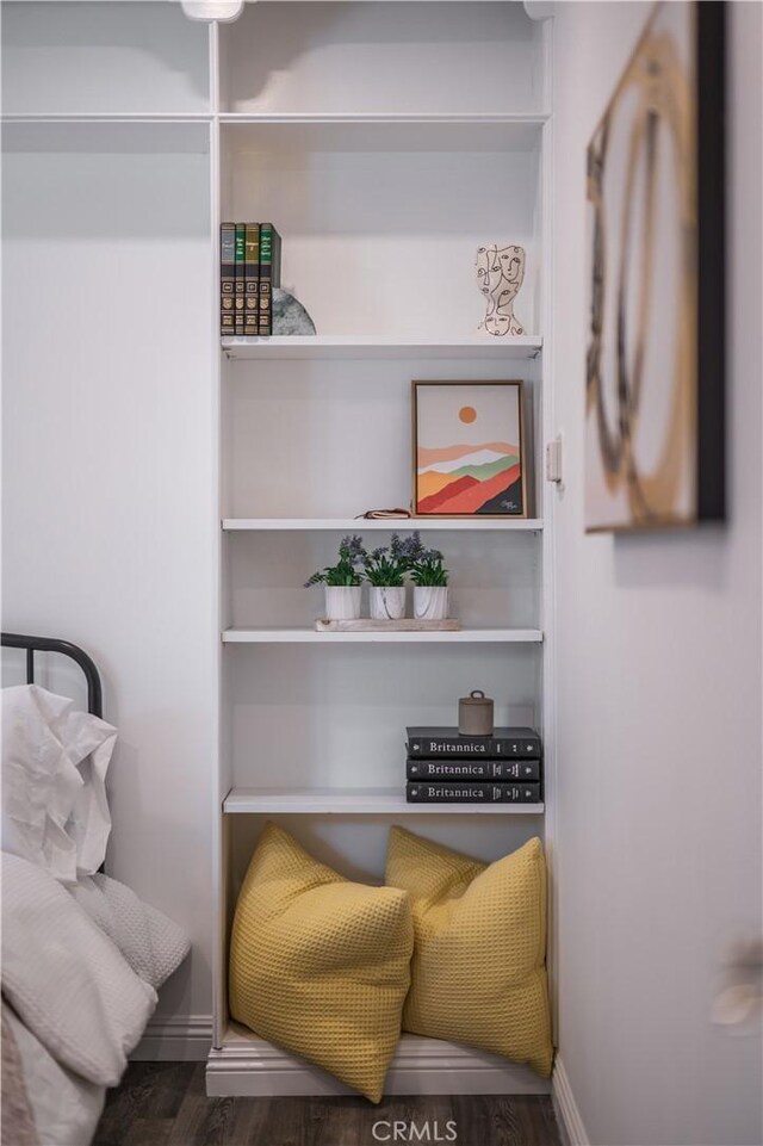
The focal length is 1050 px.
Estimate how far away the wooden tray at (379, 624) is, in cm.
240.8
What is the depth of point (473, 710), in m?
2.42
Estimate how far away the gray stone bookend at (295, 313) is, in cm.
241.8
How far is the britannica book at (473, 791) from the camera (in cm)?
238.3
